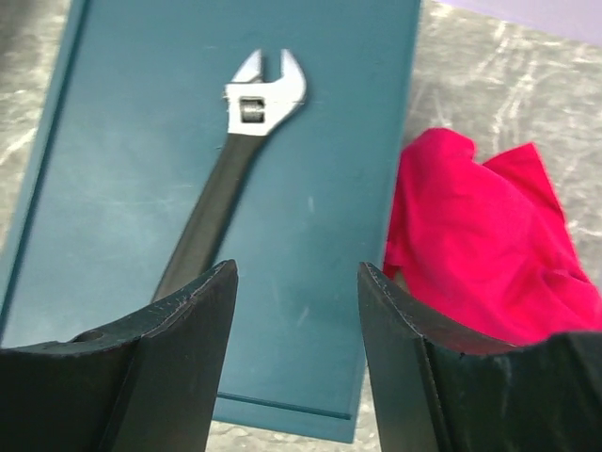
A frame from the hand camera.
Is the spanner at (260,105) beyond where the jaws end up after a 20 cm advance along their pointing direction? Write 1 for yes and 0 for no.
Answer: 0
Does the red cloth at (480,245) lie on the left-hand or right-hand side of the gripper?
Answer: right
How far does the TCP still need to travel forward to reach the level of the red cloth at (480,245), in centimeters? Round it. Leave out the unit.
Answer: 11
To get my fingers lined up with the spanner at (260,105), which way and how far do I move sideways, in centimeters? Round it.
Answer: left by 3
